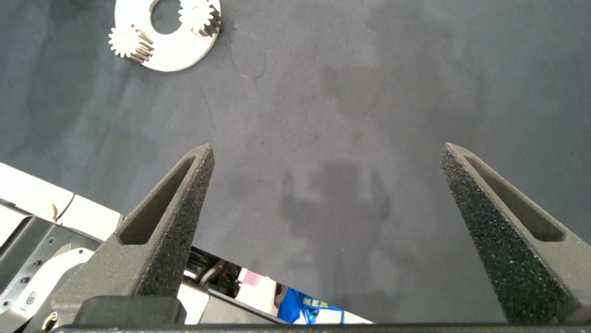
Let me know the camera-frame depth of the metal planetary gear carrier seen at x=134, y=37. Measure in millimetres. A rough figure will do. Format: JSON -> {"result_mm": 373}
